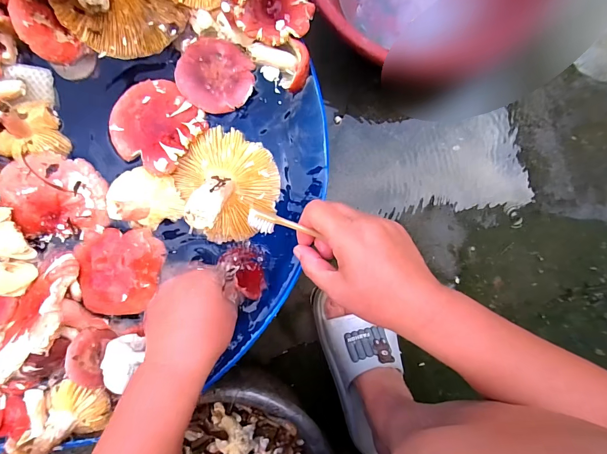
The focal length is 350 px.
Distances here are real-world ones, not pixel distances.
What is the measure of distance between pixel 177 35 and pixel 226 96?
0.265 feet

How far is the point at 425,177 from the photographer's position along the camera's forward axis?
57.2cm

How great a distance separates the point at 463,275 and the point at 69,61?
1.974 feet

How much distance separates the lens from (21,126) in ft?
1.02

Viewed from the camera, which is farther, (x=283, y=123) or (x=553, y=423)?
(x=283, y=123)

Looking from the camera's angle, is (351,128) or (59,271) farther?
(351,128)

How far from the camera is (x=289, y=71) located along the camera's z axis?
34.7cm

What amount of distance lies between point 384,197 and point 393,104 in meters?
0.15

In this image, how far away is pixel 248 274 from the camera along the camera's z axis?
0.37m

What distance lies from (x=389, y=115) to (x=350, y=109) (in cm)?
6.5

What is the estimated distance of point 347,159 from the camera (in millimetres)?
567

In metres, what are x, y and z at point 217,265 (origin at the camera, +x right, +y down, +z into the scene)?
(-0.085, 0.038, 0.342)

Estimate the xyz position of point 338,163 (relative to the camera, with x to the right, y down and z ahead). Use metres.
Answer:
(0.058, -0.104, 0.566)

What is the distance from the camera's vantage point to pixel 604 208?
0.61m

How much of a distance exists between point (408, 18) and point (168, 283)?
0.54m

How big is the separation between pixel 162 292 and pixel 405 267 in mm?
225

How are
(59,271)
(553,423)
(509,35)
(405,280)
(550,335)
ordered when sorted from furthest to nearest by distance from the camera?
(550,335) > (509,35) > (59,271) > (405,280) > (553,423)

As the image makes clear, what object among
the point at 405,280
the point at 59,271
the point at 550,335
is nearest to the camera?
the point at 405,280

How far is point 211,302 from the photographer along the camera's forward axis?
0.32 m

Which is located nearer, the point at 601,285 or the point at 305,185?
the point at 305,185

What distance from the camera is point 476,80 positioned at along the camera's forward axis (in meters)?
0.56

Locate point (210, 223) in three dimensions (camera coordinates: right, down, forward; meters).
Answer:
(-0.077, -0.003, 0.287)

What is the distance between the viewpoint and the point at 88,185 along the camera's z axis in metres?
0.33
